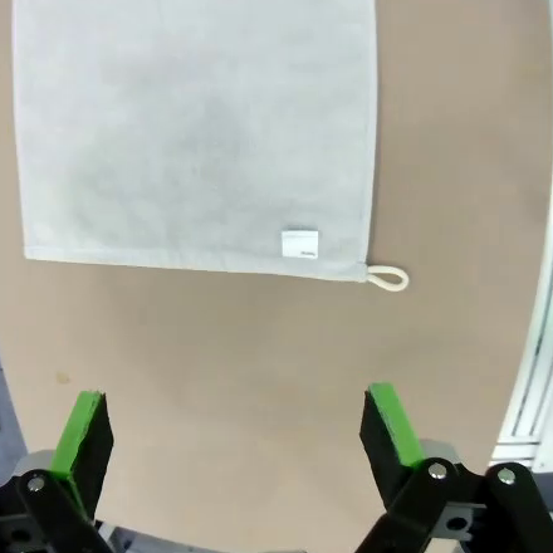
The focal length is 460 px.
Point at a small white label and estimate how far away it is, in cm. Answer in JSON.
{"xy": [301, 243], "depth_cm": 38.8}
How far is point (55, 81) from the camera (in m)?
0.397
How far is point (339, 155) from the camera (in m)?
0.357
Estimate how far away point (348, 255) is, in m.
0.381
